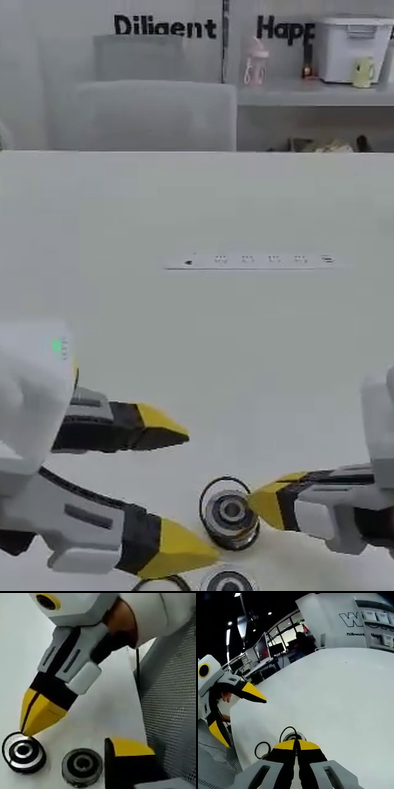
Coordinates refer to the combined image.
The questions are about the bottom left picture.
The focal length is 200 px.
Give the depth of the spot at (x=99, y=734) relative to the camera.
24.4cm.

Please tell me the depth of the spot at (x=123, y=756) as seen from the camera.
10.2cm.

Give the depth of the spot at (x=82, y=621) relative to the camera.
18.3cm.

